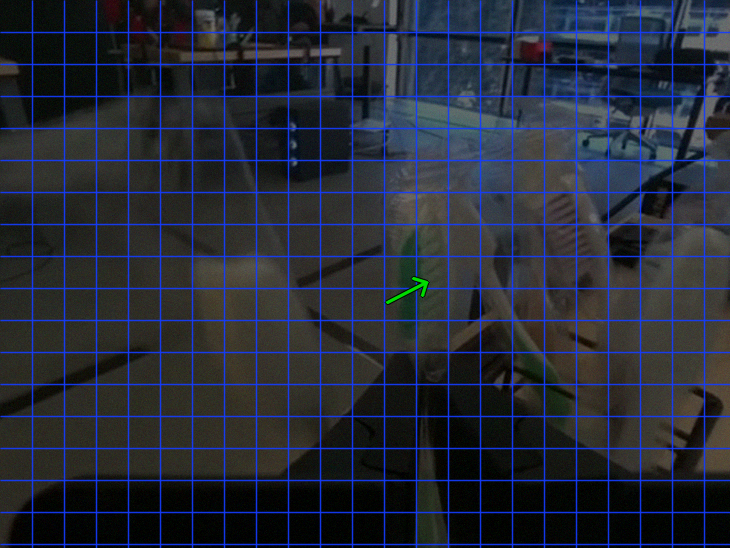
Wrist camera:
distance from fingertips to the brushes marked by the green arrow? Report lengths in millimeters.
25
